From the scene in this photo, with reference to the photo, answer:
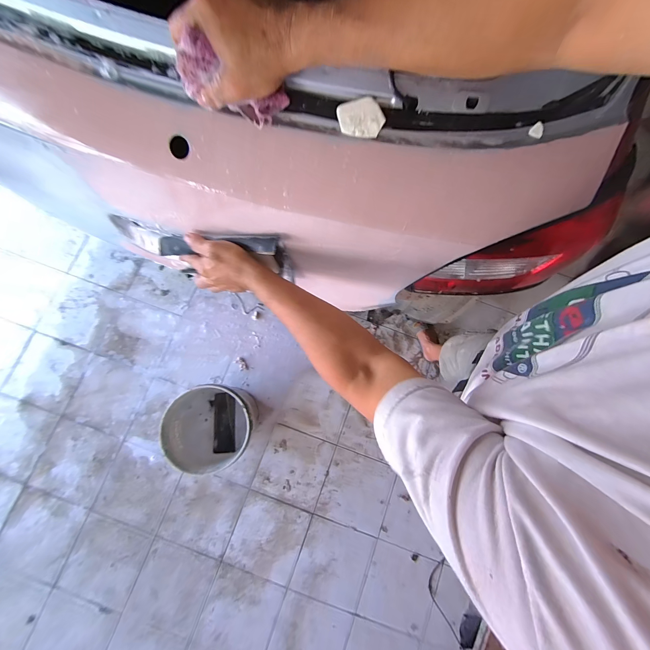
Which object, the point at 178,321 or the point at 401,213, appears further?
the point at 178,321

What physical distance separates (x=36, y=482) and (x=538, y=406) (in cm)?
181.3

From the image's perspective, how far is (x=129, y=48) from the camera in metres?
0.327

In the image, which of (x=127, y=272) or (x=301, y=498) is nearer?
(x=301, y=498)

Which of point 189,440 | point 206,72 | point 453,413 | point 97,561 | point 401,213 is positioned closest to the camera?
point 453,413

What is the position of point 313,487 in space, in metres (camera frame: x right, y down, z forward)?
(-0.051, 0.717, 1.258)

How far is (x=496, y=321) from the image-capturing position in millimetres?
1440

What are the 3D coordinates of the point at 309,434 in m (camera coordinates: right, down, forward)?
(-0.068, 0.497, 1.294)

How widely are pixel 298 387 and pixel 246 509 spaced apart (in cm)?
55.6

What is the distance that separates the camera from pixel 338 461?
1.280 meters

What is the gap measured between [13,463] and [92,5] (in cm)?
171.8

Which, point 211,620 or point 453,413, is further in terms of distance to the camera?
point 211,620

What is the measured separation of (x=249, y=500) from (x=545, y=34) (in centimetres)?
149.1

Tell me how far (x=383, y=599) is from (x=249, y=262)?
4.905ft

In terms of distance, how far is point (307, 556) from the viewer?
3.844ft

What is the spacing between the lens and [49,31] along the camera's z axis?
328 mm

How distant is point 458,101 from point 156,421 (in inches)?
57.96

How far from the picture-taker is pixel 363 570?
120.7 cm

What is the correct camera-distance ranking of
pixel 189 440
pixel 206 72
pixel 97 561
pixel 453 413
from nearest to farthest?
pixel 453 413
pixel 206 72
pixel 189 440
pixel 97 561

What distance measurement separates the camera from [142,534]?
3.905 ft

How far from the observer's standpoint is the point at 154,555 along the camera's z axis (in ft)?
3.927

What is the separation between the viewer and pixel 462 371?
79.8 cm

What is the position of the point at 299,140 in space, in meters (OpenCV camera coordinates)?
(-0.030, -0.222, 0.343)
